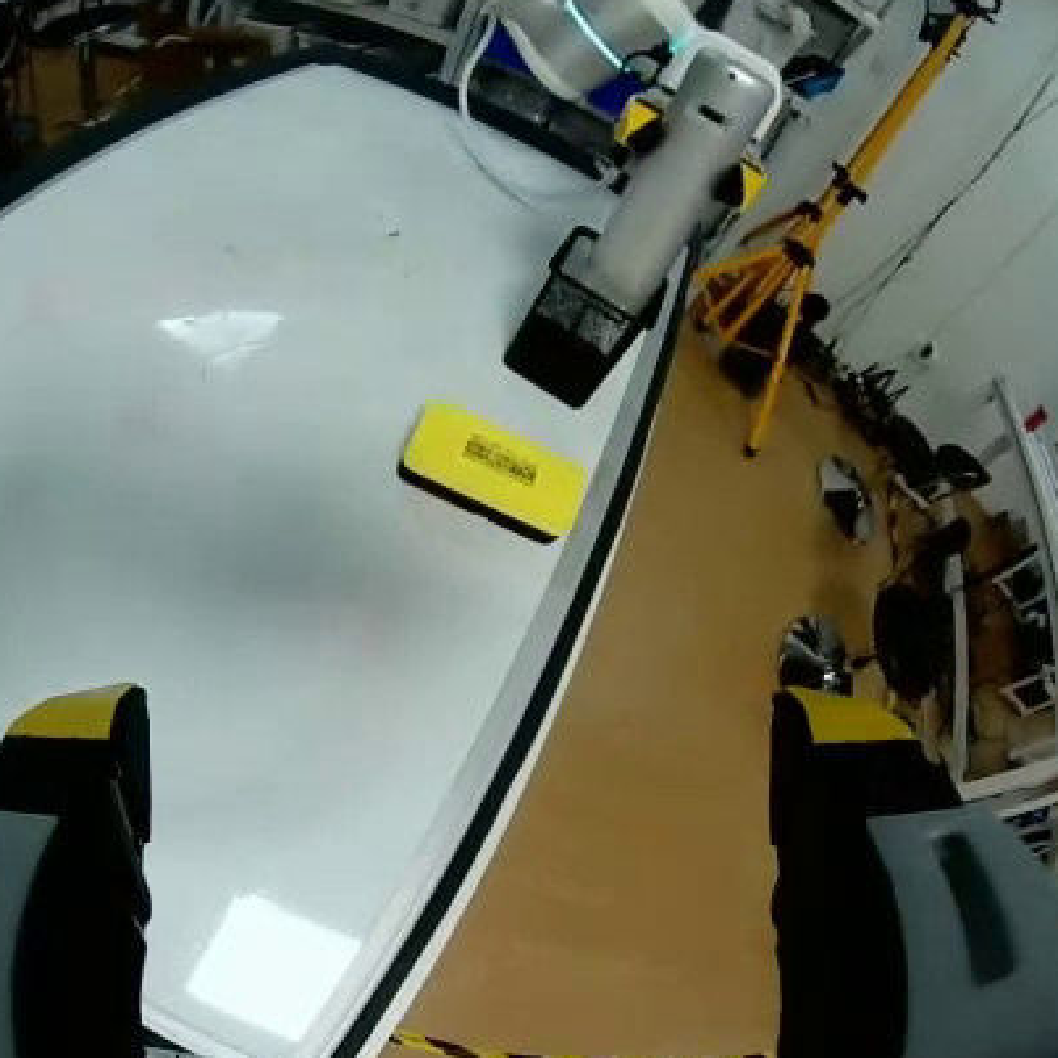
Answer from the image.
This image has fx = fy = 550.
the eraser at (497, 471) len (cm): 11.1
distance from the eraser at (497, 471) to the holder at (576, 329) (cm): 11.9
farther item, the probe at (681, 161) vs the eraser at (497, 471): eraser
